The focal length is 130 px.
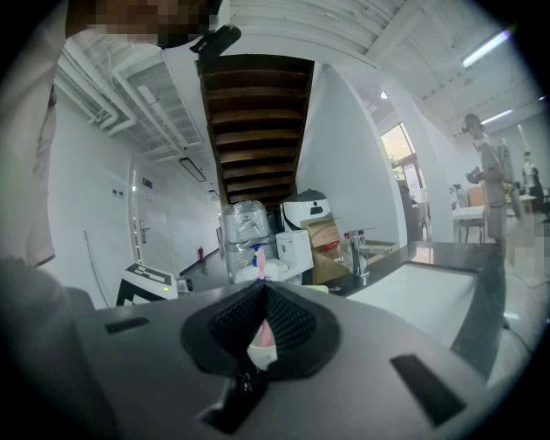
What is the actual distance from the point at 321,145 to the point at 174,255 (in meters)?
3.04

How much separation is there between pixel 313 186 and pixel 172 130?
7.090 ft

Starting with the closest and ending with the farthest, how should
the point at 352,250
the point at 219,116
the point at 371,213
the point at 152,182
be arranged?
the point at 352,250 → the point at 371,213 → the point at 219,116 → the point at 152,182

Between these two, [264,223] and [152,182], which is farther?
[152,182]

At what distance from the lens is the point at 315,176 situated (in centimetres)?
171.7

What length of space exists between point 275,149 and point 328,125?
0.81 metres

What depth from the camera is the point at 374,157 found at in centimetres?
86.2

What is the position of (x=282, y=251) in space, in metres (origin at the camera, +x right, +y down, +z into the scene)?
(0.073, 0.290, 1.197)

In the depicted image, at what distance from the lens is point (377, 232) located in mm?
961

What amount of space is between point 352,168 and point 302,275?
1.13 m

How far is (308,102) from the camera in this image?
1262 millimetres

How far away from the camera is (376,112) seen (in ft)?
4.67

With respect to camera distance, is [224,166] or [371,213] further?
[224,166]

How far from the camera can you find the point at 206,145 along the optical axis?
6.430ft

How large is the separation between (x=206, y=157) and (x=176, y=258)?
2.20 m

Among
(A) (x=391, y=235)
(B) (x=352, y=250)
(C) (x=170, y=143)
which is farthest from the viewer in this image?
(C) (x=170, y=143)

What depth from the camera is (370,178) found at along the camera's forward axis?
941 millimetres

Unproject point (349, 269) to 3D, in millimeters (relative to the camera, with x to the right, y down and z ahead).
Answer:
(439, 292, 689)

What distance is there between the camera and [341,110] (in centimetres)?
100.9

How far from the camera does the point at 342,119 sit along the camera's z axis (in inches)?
40.67

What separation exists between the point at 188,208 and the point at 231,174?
2036 millimetres

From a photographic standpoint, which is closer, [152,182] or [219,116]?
[219,116]

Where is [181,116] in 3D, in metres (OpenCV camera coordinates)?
(-1.356, -1.517, 1.365)
